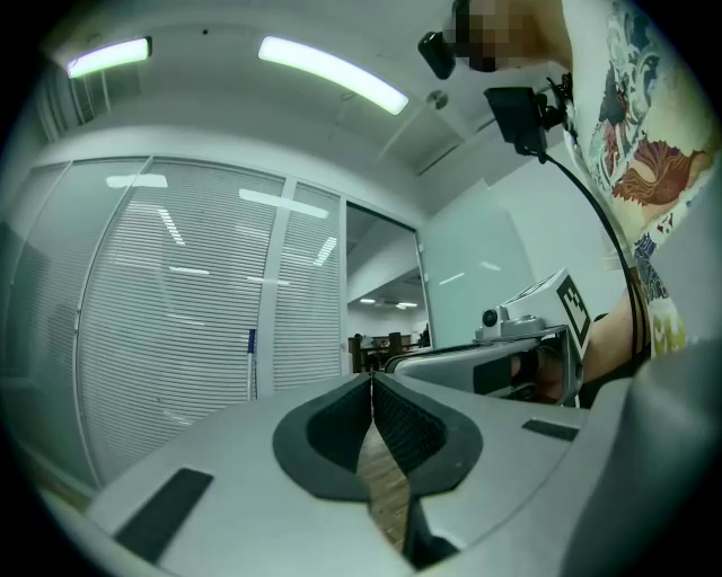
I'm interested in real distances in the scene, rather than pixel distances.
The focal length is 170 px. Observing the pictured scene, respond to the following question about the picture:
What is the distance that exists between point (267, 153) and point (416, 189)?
78.79 inches

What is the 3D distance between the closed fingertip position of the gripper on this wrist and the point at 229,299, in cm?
107.1

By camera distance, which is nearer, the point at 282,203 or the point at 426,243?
the point at 282,203

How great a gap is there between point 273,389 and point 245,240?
0.939 metres

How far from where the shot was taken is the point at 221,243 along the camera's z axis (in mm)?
876

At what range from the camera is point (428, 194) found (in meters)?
2.441

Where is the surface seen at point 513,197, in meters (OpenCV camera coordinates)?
(1.267, -0.783, 1.074)

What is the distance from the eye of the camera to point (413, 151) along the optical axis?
2.222 m

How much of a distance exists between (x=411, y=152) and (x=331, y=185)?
177.9 cm

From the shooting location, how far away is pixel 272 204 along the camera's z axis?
44.11 inches

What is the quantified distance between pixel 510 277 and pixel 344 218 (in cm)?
145.7

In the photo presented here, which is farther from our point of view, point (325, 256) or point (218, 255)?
point (325, 256)

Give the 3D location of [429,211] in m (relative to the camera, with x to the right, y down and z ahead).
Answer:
(0.919, -1.124, 2.244)

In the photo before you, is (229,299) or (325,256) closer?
(229,299)

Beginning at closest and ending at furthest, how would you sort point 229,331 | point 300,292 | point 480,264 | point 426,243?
point 229,331 → point 300,292 → point 480,264 → point 426,243

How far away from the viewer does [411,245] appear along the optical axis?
6.923 ft

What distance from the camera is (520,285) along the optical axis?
3.373 feet

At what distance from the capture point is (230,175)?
0.992 m

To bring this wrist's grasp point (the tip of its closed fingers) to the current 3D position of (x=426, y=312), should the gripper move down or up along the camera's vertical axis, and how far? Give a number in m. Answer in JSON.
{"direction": "down", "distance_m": 0.197}

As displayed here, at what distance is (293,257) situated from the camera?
1109 millimetres

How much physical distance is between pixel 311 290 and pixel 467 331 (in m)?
1.338

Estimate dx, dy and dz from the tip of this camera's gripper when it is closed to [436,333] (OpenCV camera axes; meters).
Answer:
(0.706, 0.391, 1.512)

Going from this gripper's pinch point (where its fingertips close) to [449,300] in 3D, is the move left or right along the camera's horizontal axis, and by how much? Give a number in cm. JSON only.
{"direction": "right", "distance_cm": 80.3}

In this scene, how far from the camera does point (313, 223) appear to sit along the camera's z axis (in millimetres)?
1255

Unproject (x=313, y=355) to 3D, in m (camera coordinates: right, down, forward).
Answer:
(-0.324, 0.414, 0.996)

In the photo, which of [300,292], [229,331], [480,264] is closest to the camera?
[229,331]

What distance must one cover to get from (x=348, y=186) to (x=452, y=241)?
3.891ft
